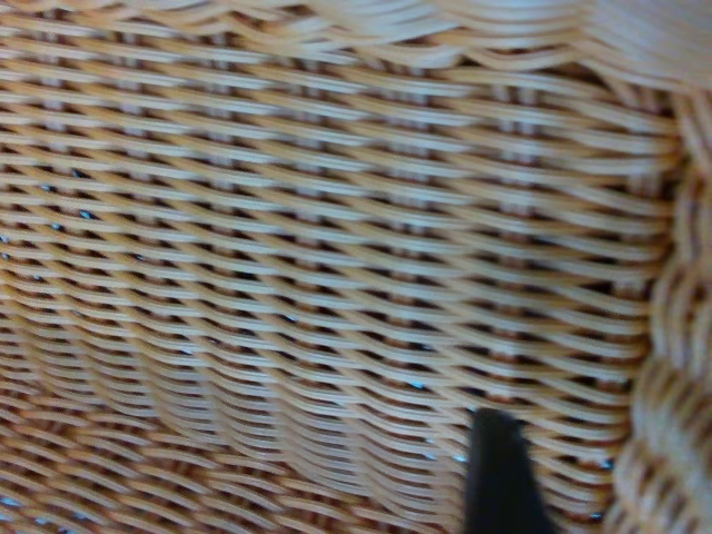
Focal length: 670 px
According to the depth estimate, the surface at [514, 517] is 3.5 inches from the camera.
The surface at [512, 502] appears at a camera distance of 3.6 inches.
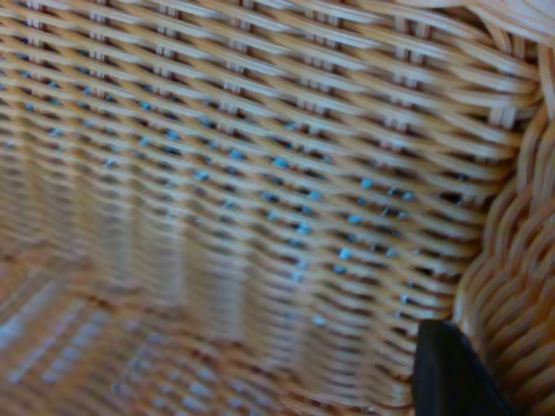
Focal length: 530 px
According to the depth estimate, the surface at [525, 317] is 5.0 inches from the camera.
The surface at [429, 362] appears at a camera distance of 4.2 inches.
